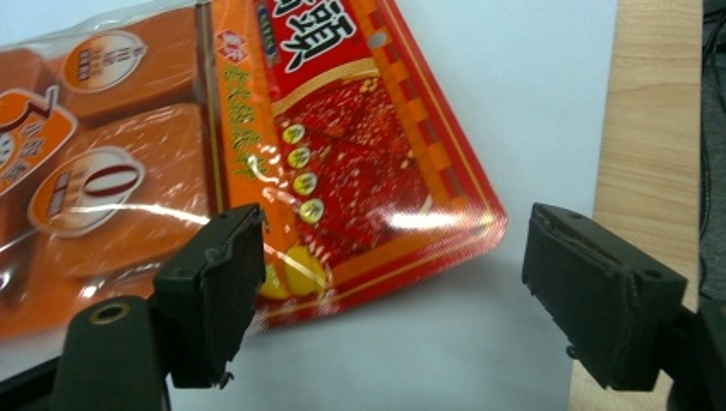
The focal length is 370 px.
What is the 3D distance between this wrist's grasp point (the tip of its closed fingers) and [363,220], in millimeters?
10

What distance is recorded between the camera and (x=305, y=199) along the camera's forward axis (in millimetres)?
129

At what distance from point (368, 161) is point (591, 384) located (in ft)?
0.32

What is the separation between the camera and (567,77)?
0.15m

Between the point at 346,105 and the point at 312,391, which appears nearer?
the point at 312,391

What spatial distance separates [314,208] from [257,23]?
107 millimetres

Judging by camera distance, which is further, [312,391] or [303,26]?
[303,26]

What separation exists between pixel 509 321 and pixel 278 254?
75 mm

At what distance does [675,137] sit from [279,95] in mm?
162

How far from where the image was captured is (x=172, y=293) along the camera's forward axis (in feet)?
0.21

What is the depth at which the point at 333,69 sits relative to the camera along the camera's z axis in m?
0.15

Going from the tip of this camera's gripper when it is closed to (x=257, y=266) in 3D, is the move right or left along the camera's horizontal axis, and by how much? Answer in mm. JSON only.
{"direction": "left", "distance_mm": 34}

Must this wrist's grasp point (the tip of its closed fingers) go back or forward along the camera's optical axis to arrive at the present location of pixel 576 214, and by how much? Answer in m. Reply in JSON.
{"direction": "back", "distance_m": 0.026}

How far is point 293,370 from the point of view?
11.4cm

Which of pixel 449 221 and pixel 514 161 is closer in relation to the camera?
pixel 449 221

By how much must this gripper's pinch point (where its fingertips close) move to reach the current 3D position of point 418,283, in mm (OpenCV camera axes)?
(9, 19, 8)

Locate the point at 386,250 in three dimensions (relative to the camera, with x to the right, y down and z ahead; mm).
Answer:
(7, 14, 112)

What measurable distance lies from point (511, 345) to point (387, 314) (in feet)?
0.12

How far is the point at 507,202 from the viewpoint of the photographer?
0.426ft

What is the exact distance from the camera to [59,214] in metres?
0.12

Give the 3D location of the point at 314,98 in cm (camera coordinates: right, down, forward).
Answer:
(-1.9, -4.2, 14.7)

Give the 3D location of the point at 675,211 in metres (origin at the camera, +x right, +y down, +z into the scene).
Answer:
(0.116, 0.002, 0.137)

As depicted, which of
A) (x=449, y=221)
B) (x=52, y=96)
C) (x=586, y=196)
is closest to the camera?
(x=449, y=221)

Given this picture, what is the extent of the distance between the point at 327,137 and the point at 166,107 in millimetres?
67

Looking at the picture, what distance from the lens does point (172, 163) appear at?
0.13 m

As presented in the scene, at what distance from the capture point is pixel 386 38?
0.15 meters

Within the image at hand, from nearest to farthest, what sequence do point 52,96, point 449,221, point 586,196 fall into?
point 449,221 < point 586,196 < point 52,96
